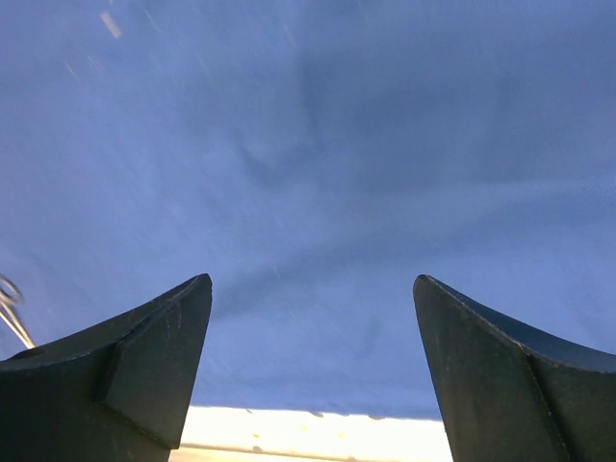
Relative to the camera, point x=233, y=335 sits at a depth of 30.2 cm.
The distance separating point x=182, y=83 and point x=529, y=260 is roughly 20.9 cm.
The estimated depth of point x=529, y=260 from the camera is 20.9 cm.
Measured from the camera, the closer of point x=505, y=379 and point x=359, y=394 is point x=505, y=379.
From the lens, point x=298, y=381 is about 32.2 cm away.
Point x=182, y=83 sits 19.1 cm from the camera.
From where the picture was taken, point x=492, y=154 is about 17.3 cm away.
